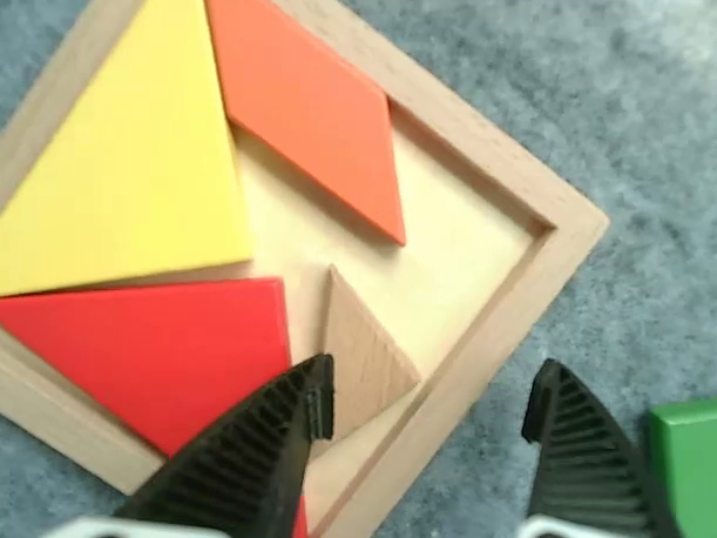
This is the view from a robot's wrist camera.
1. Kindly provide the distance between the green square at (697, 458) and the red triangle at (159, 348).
13.2 cm
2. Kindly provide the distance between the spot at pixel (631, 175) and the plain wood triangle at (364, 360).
8.0 cm
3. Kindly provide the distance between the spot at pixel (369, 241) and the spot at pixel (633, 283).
6.8 cm
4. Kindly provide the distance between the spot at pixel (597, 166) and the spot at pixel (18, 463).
16.3 cm
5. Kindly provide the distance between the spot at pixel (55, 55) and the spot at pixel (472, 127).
9.2 cm
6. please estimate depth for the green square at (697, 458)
12.8 cm
